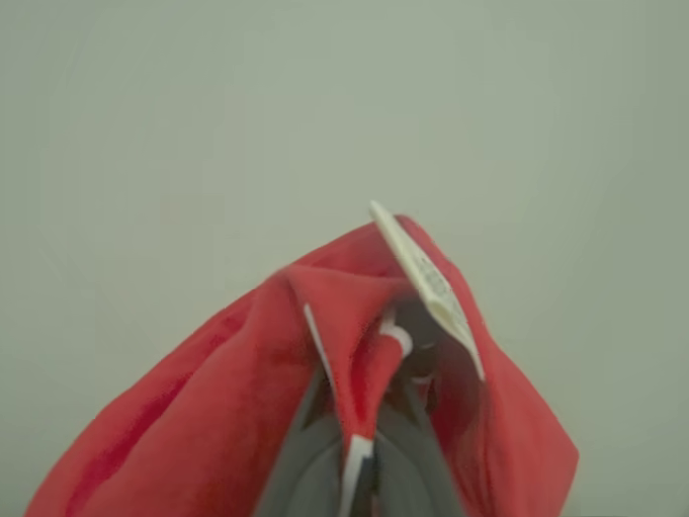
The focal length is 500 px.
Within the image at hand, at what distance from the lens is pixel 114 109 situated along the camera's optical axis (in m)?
0.395

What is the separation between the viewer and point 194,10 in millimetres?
387

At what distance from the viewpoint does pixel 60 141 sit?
1.285 ft

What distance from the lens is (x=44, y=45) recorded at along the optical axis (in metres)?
0.367

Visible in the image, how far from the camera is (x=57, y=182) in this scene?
402mm

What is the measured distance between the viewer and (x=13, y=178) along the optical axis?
1.285ft

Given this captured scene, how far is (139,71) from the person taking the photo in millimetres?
391

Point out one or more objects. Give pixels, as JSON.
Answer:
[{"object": "white tag", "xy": [431, 284]}]

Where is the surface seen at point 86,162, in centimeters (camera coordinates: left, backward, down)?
(20.7, -40.3, -7.7)

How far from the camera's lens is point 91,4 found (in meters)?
0.368
